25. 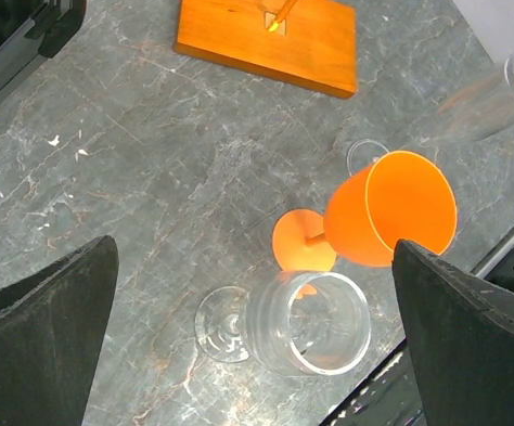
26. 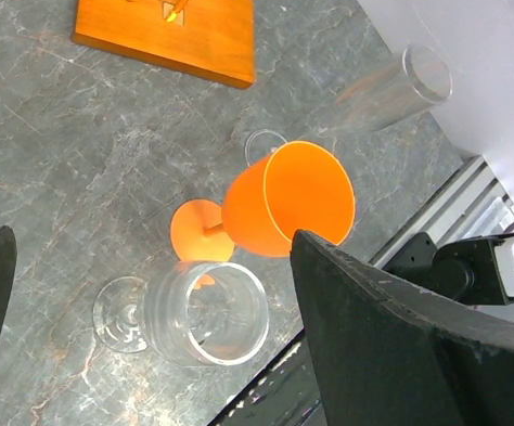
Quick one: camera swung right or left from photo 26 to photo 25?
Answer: left
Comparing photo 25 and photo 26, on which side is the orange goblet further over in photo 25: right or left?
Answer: right
